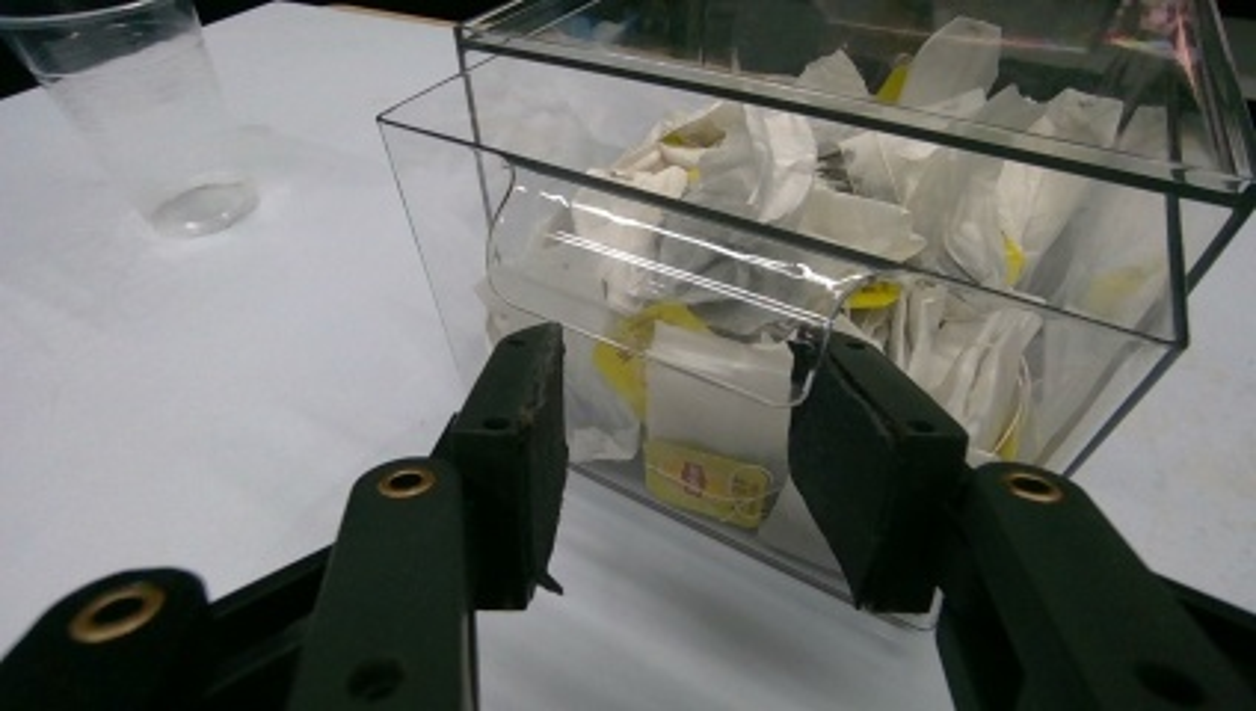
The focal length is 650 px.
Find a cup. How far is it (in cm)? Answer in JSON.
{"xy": [146, 119], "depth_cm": 25.4}
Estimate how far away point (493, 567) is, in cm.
7.3
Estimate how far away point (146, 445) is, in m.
0.207
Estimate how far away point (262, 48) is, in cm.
46.1
